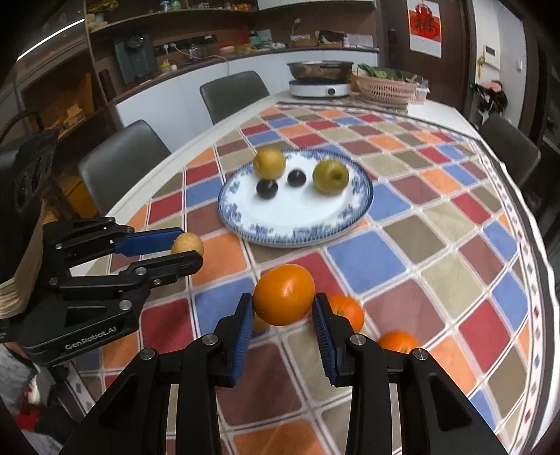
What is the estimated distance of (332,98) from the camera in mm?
658

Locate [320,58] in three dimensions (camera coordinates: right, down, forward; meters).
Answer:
(0.319, -1.582, 1.349)

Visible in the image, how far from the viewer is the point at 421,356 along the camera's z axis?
0.200 feet

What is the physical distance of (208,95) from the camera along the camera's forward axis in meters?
0.71

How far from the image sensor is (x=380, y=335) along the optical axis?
0.17m

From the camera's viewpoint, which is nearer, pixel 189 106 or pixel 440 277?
pixel 440 277

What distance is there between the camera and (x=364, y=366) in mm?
61

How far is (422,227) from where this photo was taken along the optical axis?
0.23 meters

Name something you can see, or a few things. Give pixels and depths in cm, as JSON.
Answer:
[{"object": "orange", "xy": [284, 295], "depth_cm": 10.6}, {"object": "yellow fruit", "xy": [268, 163], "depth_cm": 30.1}, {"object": "pot", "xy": [321, 71], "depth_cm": 56.8}]

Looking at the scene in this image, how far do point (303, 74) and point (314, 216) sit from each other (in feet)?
2.26

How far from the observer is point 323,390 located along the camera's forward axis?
14.2cm

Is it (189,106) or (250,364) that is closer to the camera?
(250,364)

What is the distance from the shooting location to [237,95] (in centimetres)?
80.0

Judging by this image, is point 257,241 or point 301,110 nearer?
point 257,241

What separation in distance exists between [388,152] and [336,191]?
0.636 feet

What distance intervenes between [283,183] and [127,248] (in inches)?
9.40

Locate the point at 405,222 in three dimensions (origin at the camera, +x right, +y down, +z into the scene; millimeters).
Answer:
(156, -24, 244)

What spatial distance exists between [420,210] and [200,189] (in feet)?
1.15
